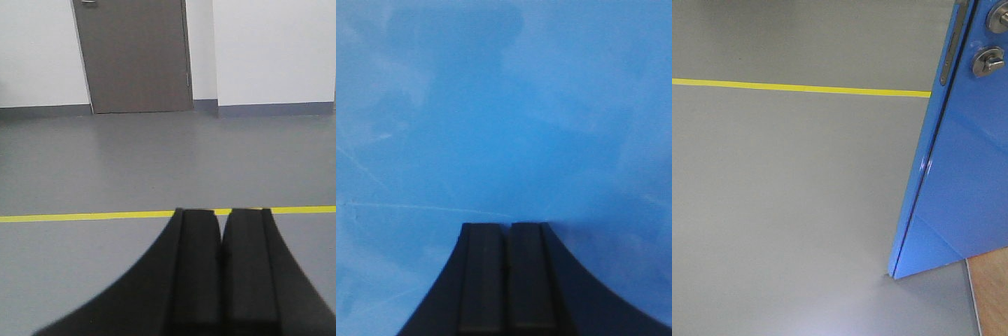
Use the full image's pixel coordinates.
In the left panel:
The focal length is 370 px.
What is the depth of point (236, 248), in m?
0.104
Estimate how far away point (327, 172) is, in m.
2.092
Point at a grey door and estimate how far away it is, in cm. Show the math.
Position in the image: (133, 43)
Edges: (81, 47), (187, 38)
Apparent size = √((187 − 81)² + (47 − 38)²) = 106 px
Actual size ≈ 90.1 cm
Depth = focal length × actual size ÷ apparent size = 370 × 90.1 ÷ 106 = 314.5 cm
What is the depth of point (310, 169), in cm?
214.2
